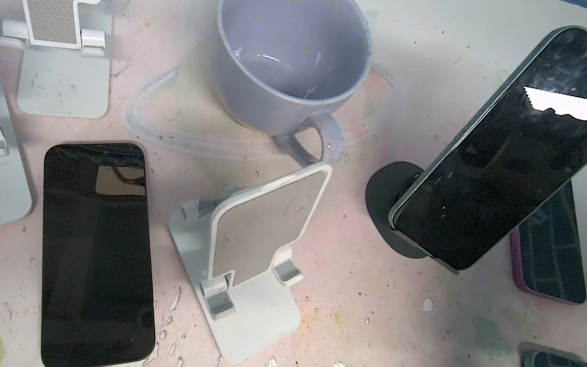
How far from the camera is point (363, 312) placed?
0.933ft

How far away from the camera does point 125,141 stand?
252mm

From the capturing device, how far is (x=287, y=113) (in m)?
0.241

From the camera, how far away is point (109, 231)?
0.216 meters

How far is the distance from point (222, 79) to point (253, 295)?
0.150 m

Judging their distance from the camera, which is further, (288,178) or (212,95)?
(212,95)

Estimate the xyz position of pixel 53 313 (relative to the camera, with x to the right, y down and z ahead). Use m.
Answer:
(-0.154, 0.078, 0.184)

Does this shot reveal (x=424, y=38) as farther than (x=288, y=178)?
Yes

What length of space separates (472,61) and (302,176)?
0.376 meters

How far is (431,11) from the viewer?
18.09 inches

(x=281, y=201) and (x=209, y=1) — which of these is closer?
(x=281, y=201)

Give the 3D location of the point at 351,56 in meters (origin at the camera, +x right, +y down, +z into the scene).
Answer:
(0.040, -0.089, 0.283)

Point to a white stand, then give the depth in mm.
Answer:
[262,228], 172 mm

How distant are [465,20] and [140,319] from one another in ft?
1.581

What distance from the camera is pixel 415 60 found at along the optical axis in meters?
0.418

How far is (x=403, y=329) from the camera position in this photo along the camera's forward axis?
0.962ft

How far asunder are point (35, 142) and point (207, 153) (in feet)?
0.438

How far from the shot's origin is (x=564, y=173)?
0.872 ft
